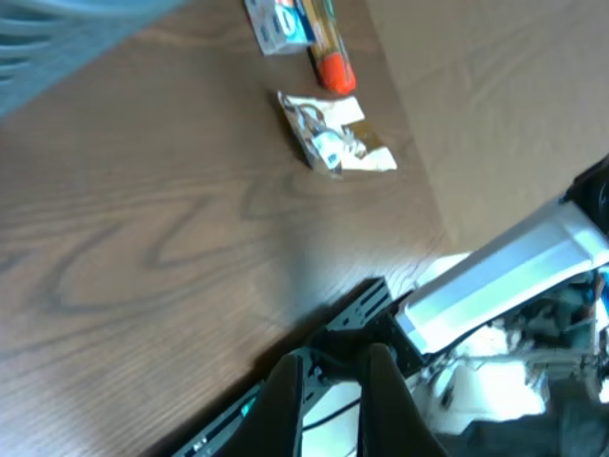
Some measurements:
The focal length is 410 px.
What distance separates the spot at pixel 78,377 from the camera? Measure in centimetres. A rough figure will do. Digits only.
33
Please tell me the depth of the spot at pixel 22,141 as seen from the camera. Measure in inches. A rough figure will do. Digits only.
13
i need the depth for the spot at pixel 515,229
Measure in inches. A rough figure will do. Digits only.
16
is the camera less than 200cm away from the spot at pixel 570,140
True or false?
true
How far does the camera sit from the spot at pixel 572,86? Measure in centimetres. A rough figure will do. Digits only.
74
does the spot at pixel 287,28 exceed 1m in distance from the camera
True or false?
false
